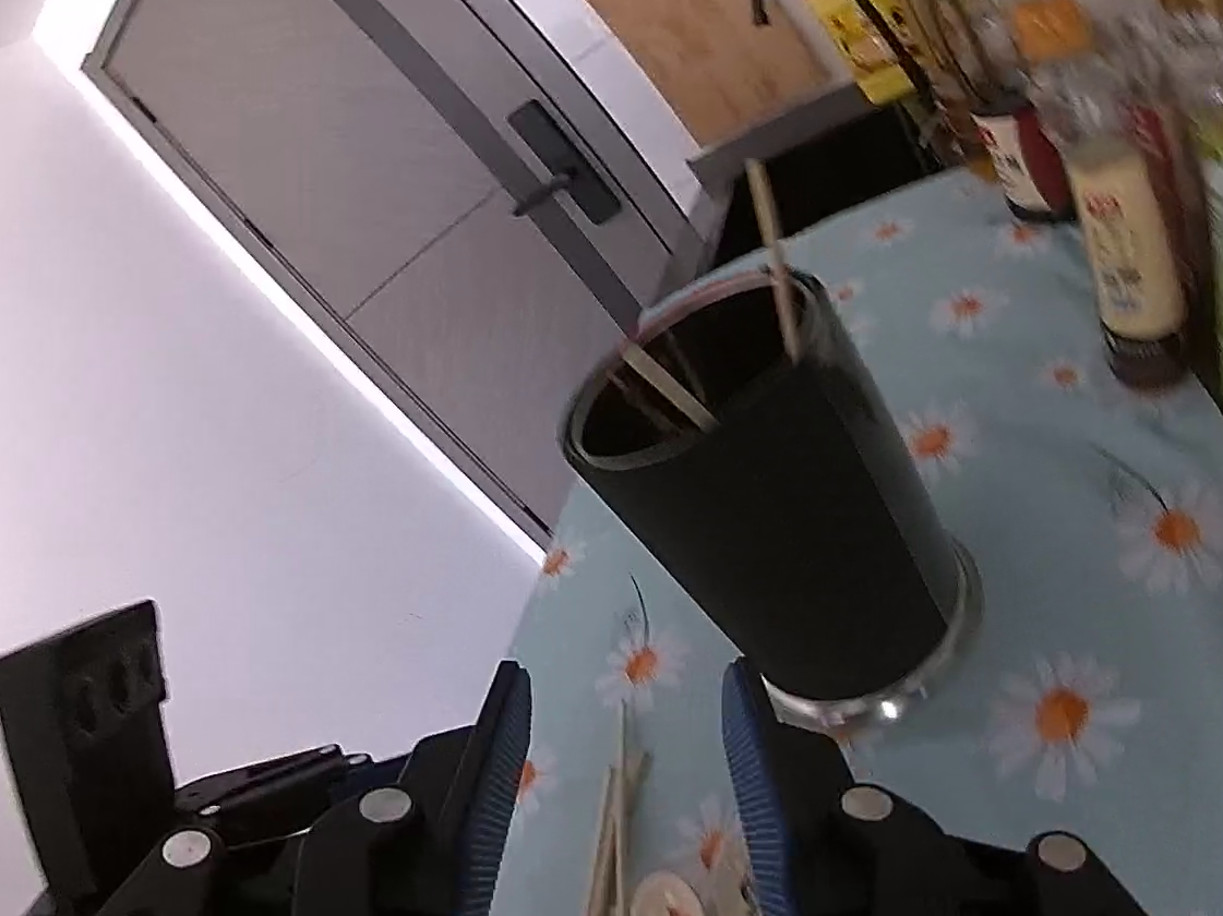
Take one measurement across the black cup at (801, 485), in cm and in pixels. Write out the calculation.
Physical span ≈ 9.7 cm
Edges: (686, 591), (887, 408)
Span in the image = √((887 - 686)² + (591 - 408)²) = 272 px
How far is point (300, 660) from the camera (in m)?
1.376
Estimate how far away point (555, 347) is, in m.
1.474
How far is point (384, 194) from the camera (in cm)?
125.7
